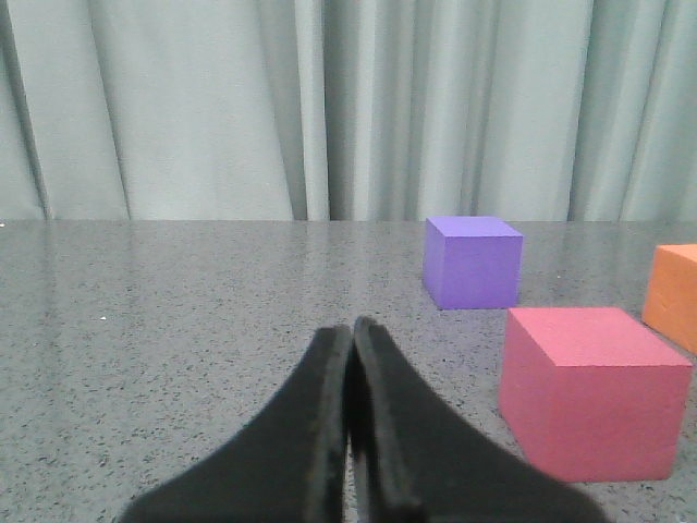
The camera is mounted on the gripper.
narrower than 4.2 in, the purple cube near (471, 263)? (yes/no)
Yes
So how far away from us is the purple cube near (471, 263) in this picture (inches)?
16.0 in
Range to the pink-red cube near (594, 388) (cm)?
22.7 cm
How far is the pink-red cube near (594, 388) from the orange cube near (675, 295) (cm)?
18.9 cm
